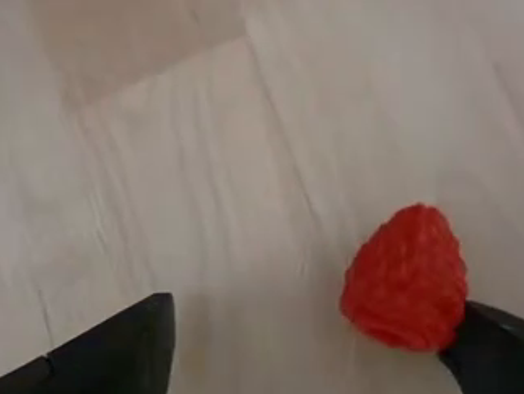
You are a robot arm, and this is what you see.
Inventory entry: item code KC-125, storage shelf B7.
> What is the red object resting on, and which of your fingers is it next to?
It appears to rest on the pale wood-look surface, right next to my gripper finger on the right side of the view.
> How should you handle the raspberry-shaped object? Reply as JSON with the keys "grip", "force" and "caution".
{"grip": "close both fingers around its sides", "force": "gentle", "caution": "it may be soft, so avoid squashing it"}
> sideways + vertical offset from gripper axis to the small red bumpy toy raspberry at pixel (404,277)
Right by 0.6 in; up by 0.7 in
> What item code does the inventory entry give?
The inventory entry gives the item code KC-125.
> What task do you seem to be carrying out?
I seem to be reaching with an open gripper to pick up a small raspberry-shaped object.
